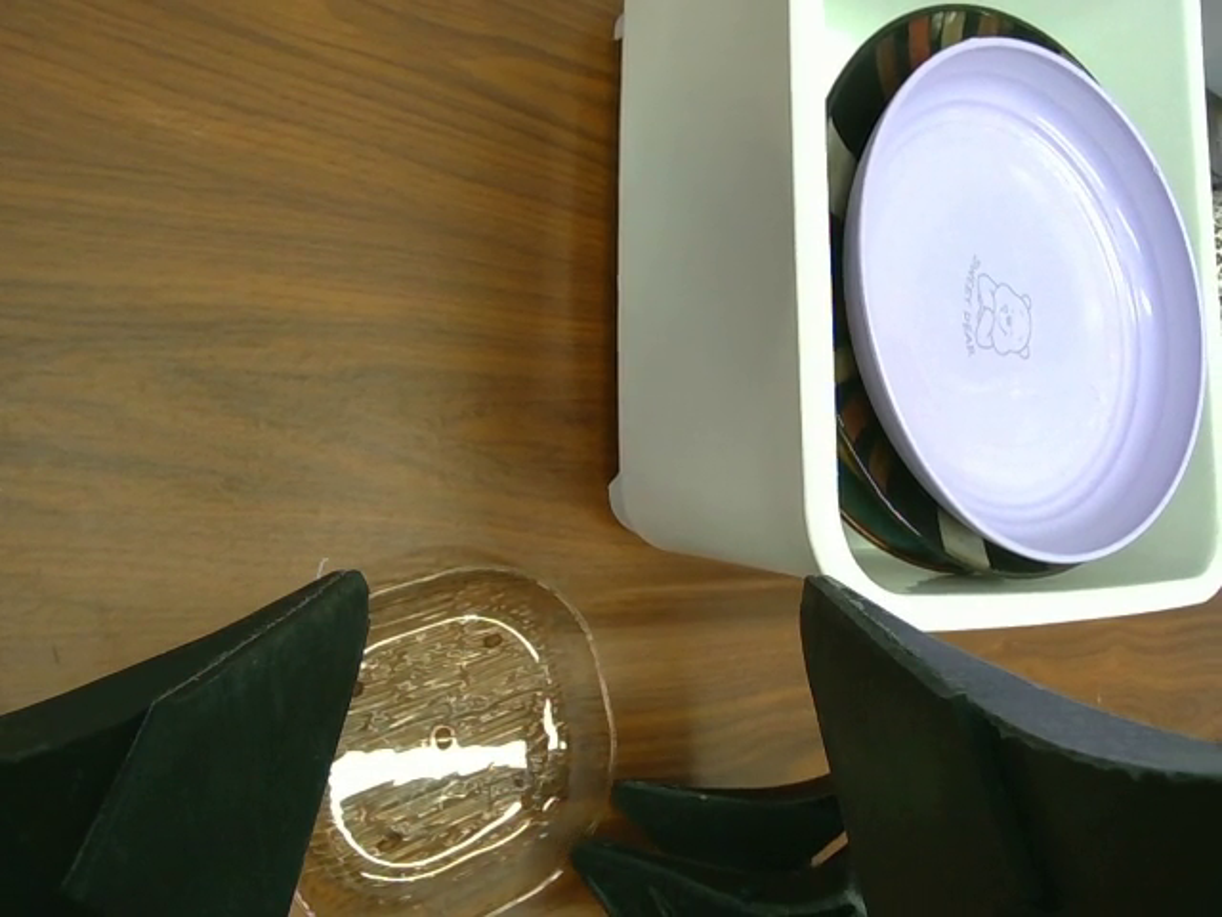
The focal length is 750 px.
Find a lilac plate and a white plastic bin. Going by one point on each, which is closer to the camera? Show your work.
Lilac plate: at (1024, 295), depth ≈ 30.4 cm
White plastic bin: at (728, 409), depth ≈ 25.9 cm
Comparison: 25.9 < 30.4
Closer: white plastic bin
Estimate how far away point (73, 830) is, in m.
0.067
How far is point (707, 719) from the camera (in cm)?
39.1
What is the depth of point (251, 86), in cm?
30.0
